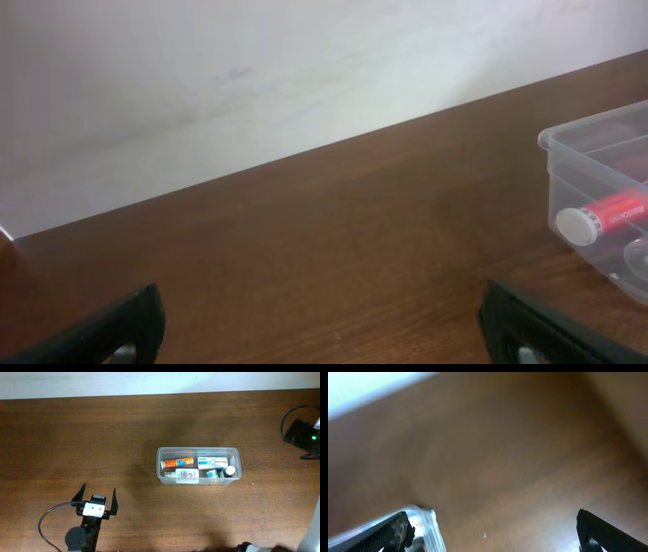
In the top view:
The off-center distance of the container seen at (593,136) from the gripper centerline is 23.4cm right.
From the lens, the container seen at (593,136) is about 28.3cm away.
